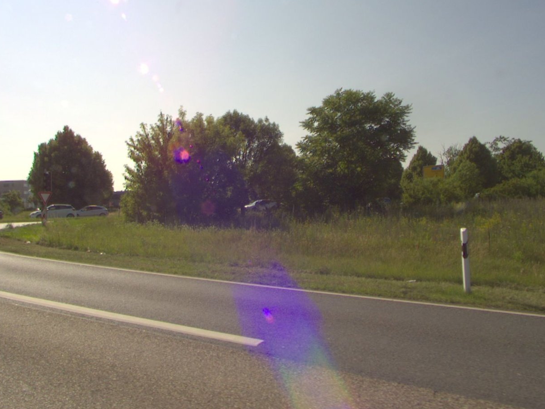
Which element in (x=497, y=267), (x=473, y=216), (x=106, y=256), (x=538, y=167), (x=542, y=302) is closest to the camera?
(x=542, y=302)

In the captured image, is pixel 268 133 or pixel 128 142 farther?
pixel 268 133

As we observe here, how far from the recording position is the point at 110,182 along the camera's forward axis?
174 ft

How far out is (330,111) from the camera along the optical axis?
34.0m

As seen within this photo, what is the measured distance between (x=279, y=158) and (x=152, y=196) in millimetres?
10951

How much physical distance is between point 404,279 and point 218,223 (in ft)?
46.2

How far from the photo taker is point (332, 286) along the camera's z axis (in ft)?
28.3

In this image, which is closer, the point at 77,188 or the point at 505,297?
the point at 505,297

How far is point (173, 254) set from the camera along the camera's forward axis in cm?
1320

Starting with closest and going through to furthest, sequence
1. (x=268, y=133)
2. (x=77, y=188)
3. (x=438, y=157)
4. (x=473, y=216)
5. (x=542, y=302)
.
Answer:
(x=542, y=302) → (x=473, y=216) → (x=268, y=133) → (x=77, y=188) → (x=438, y=157)

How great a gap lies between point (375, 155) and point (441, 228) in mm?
15897

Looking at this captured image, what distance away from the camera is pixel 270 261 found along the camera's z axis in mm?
12130

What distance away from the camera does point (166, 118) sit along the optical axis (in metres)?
27.0

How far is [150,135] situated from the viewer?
89.1ft

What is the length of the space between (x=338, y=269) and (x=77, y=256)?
24.9 ft

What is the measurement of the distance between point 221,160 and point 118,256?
15415 mm

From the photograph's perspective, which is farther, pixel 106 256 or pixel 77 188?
pixel 77 188

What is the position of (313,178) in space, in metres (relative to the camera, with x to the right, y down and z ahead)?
(2.83, -1.83, 32.54)

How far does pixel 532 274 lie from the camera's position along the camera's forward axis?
1000 centimetres

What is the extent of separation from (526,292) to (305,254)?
600 centimetres

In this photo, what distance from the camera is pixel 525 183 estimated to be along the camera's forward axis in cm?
5224

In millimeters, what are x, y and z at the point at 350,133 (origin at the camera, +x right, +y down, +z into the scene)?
(5353, -4792, 31965)

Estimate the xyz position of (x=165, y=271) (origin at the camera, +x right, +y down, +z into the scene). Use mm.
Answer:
(-2534, 1539, 10253)
